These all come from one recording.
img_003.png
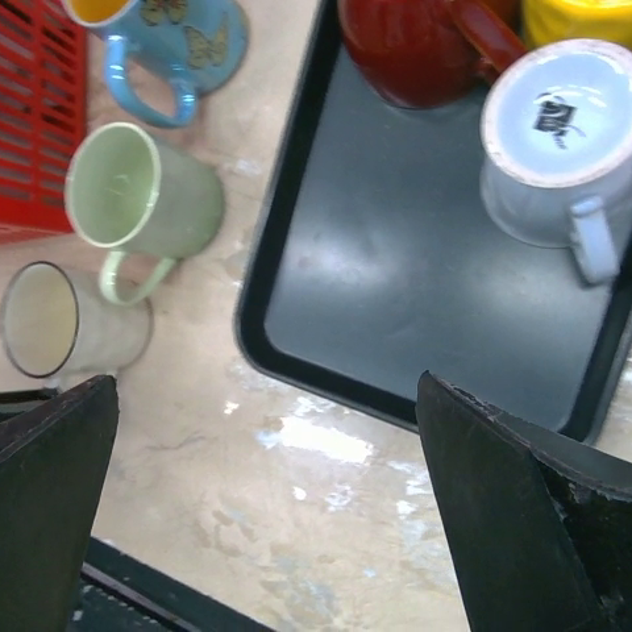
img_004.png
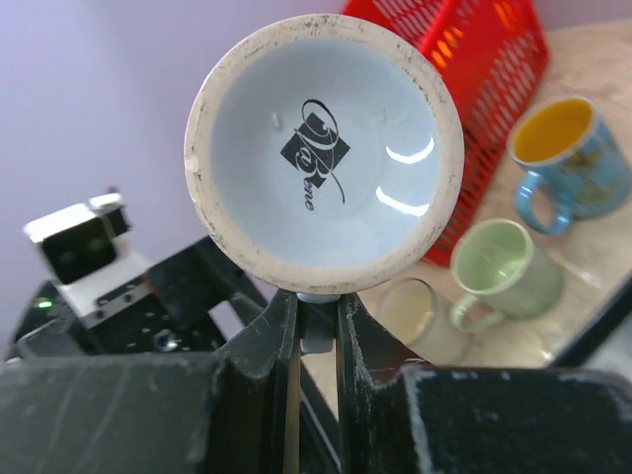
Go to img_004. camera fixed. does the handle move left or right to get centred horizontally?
Left.
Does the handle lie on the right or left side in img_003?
Left.
